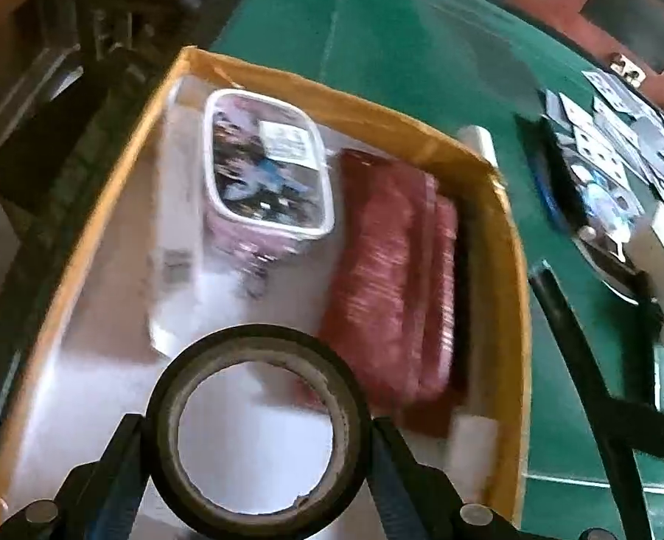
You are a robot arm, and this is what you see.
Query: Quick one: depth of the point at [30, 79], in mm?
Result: Looks like 1014 millimetres.
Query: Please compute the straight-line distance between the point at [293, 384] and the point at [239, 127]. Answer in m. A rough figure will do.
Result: roughly 0.14 metres
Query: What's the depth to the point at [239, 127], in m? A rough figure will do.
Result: About 0.23 metres.
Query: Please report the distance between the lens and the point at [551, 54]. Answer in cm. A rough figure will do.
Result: It's 57 centimetres away.
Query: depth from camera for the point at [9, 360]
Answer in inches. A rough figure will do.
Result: About 7 inches.
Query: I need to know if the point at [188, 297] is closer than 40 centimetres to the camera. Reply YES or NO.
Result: YES.
